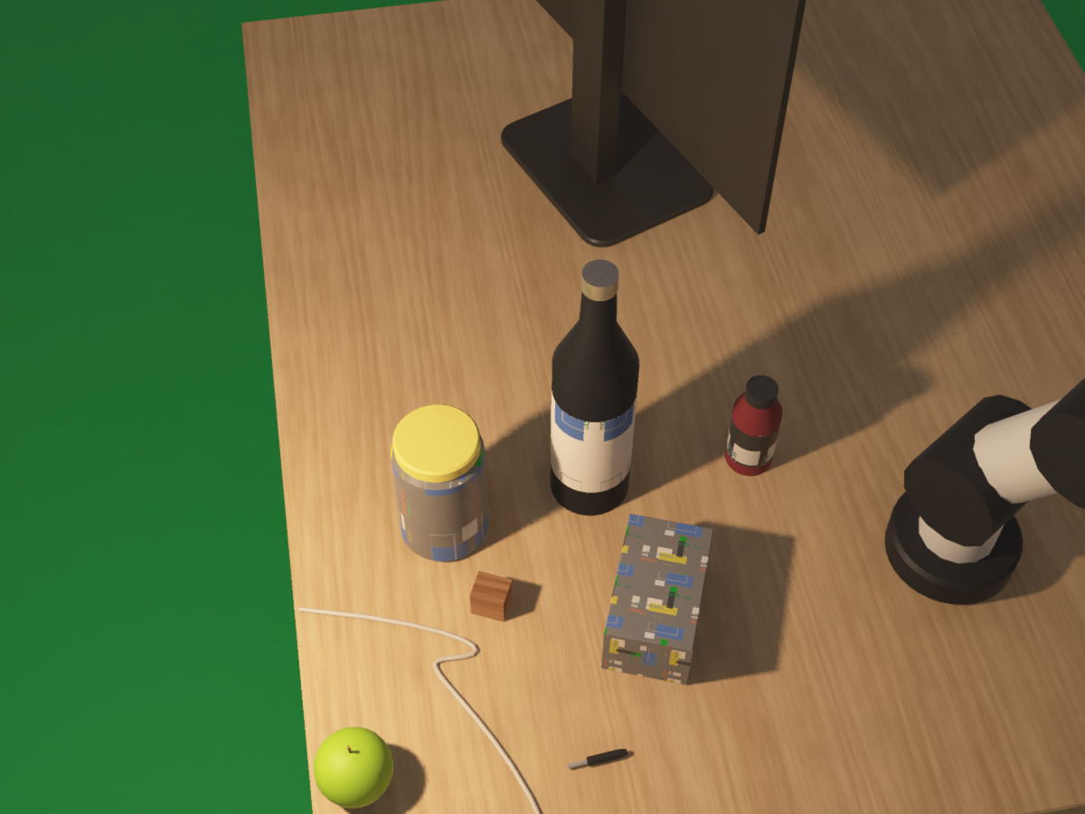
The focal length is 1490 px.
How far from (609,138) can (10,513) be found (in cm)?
136.0

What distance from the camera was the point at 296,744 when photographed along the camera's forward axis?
2228 millimetres

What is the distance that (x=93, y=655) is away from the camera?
231.6 centimetres

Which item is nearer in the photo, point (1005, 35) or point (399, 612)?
point (399, 612)

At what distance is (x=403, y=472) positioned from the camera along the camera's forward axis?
4.237ft

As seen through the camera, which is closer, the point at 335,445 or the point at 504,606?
the point at 504,606

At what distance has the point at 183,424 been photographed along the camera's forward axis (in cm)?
258.3

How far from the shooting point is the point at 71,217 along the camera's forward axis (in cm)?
287.9

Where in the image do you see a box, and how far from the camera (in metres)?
(656, 599), 1.289 metres

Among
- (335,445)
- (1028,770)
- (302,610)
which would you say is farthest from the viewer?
(335,445)

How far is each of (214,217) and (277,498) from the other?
67.6cm

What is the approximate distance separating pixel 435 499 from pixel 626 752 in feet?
0.89

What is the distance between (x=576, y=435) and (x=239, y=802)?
3.680ft

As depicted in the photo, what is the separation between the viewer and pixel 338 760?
3.956 ft

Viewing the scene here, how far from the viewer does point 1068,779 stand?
1.26 meters

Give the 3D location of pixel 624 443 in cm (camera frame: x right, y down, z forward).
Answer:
(7.4, 3.3, 134.4)

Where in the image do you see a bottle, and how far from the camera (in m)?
(754,427), 1.384 m

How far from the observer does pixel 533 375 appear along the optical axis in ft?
4.98

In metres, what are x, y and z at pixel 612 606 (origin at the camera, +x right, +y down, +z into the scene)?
(0.060, 0.172, 1.284)
